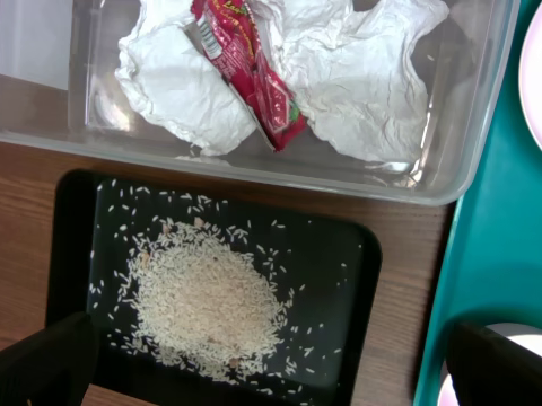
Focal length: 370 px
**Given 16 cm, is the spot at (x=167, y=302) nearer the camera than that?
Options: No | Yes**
No

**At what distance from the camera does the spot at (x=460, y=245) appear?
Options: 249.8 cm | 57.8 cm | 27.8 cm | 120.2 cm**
27.8 cm

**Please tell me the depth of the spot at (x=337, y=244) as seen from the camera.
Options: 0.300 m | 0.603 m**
0.300 m

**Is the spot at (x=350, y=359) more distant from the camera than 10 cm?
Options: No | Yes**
Yes

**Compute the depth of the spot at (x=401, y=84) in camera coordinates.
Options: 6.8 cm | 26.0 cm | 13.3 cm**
26.0 cm

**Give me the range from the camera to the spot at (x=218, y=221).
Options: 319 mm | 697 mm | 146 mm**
319 mm

